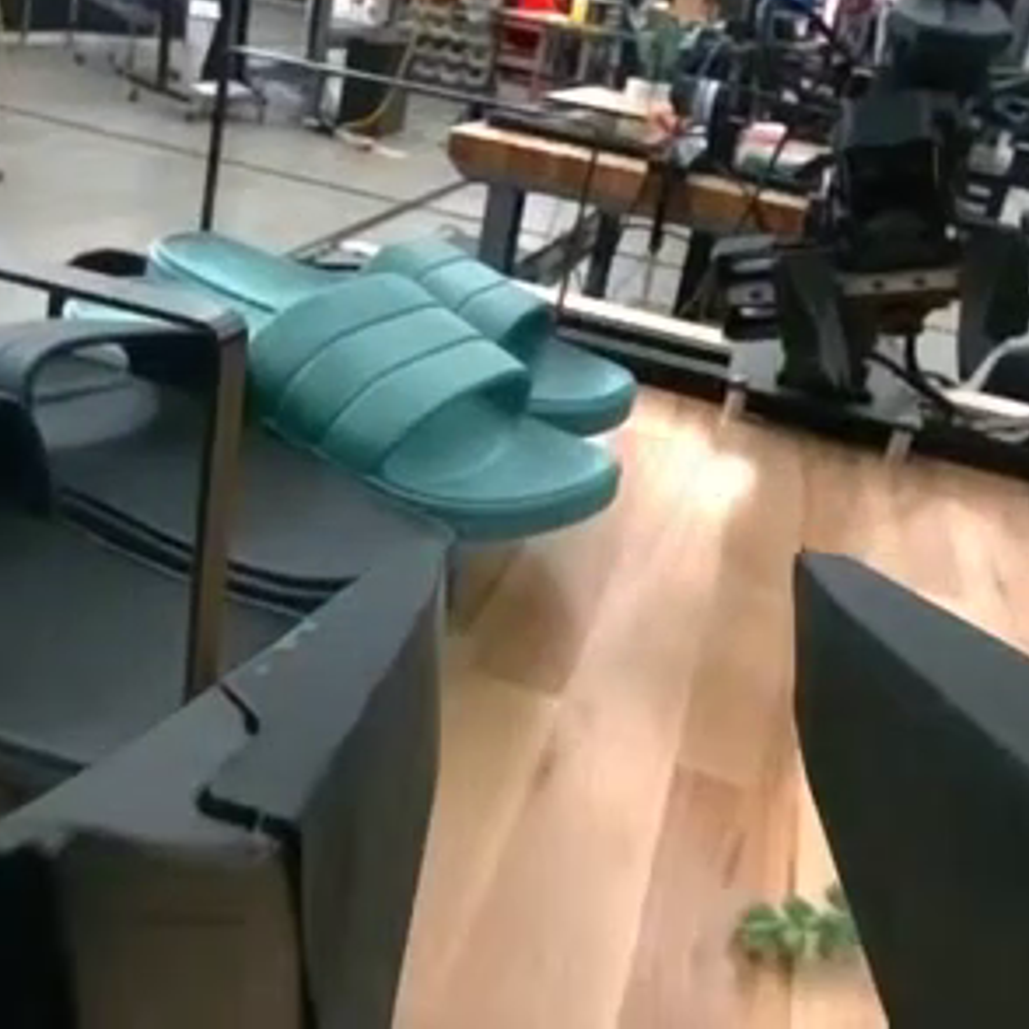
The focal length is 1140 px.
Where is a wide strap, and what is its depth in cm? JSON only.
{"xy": [372, 358], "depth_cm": 43.5}
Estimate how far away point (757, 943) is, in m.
0.32
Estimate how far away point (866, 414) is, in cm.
73.8
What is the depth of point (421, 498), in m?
0.41
